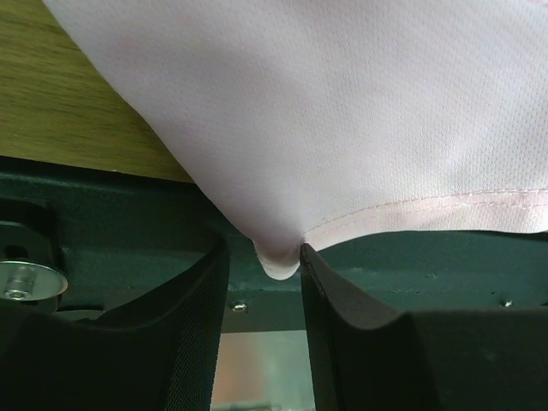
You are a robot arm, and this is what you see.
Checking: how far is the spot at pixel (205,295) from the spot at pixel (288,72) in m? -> 0.067 m
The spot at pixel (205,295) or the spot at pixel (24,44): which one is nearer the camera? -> the spot at pixel (24,44)
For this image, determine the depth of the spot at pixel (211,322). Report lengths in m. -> 0.110 m
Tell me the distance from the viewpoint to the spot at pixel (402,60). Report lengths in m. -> 0.089 m
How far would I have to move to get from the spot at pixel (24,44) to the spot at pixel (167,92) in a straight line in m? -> 0.030 m
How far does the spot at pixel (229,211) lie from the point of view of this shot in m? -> 0.120 m
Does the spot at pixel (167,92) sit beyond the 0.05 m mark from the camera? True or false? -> true
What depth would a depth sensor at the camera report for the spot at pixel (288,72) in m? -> 0.085 m
